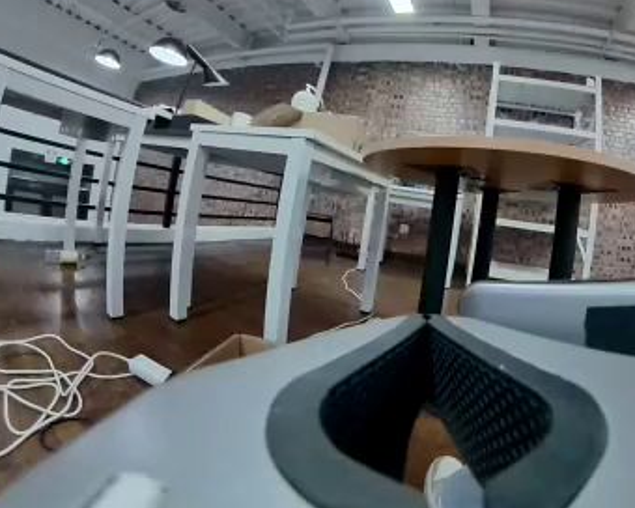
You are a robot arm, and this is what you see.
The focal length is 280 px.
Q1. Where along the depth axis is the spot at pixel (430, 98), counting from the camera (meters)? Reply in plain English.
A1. It's roughly 2.69 m from the lens.

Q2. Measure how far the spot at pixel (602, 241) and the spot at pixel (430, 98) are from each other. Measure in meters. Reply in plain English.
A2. Straight line: 2.55 m.

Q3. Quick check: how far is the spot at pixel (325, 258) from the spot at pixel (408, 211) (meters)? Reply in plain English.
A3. Around 1.02 m.

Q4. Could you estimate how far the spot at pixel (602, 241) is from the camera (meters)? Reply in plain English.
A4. About 1.92 m.

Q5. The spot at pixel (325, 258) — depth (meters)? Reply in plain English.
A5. 2.86 m from the camera.

